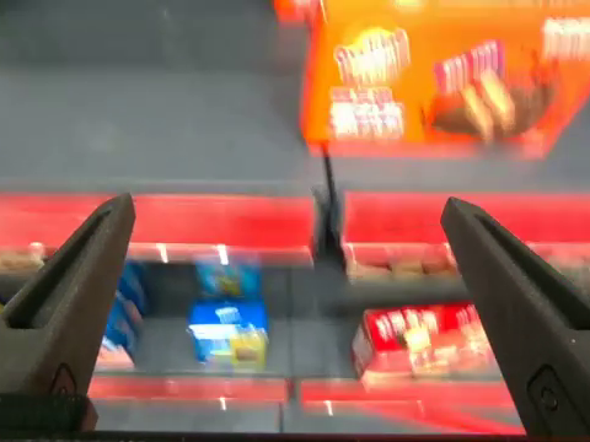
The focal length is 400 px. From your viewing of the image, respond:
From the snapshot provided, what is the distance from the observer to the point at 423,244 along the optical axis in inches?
9.84

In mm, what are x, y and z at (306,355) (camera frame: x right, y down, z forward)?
(15, 182, 545)

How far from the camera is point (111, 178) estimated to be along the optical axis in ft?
0.767

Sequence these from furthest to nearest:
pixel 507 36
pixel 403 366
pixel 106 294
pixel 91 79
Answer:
pixel 403 366, pixel 91 79, pixel 507 36, pixel 106 294

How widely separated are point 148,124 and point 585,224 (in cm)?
28.1

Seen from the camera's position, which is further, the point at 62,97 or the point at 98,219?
the point at 62,97

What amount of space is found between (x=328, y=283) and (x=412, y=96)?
1.356 feet

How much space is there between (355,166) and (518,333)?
168 millimetres

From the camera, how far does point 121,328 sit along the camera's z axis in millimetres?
479

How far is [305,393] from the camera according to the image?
1.756 ft

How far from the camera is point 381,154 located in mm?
256

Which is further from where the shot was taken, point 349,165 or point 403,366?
point 403,366

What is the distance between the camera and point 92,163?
0.789ft

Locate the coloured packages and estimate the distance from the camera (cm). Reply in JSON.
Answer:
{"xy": [228, 332], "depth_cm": 45.0}

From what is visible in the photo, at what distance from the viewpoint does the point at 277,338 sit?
1.825ft

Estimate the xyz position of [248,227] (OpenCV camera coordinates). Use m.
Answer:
(-0.028, 0.004, 0.242)

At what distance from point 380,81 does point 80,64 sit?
237 millimetres

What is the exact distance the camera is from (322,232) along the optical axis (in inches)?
9.88
